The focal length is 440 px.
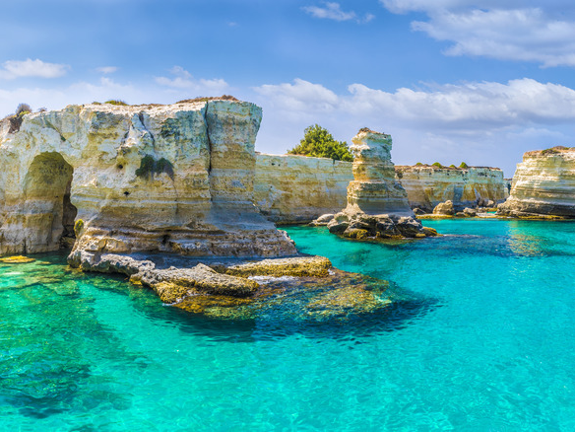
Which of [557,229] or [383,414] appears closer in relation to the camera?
[383,414]

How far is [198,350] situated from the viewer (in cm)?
939

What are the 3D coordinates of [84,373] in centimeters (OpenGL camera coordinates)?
(-374, -290, -843)

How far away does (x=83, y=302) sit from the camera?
42.1 feet

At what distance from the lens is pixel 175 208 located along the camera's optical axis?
56.9ft

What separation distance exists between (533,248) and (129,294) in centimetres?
2051

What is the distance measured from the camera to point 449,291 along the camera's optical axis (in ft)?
46.1

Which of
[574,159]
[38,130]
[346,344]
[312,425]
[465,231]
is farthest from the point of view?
[574,159]

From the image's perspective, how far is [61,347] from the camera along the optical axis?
379 inches

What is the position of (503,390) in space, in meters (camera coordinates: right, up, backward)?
(3.82, -3.07, -7.52)

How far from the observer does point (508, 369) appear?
27.2ft

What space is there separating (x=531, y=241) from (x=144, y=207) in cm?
2226

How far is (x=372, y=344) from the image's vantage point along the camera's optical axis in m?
9.57

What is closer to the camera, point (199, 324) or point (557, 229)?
point (199, 324)

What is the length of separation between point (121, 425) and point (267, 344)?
11.5 feet

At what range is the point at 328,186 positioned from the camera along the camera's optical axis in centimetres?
4195

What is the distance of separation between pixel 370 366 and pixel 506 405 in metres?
2.50

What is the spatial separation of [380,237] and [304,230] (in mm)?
7472

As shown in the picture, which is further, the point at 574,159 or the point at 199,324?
the point at 574,159

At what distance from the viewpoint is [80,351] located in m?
9.42

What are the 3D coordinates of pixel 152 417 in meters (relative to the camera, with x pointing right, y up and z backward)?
(-2.09, -3.13, -7.02)

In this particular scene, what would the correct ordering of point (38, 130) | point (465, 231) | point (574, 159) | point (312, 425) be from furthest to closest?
point (574, 159) > point (465, 231) > point (38, 130) > point (312, 425)

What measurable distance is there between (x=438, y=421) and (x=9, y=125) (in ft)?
71.1
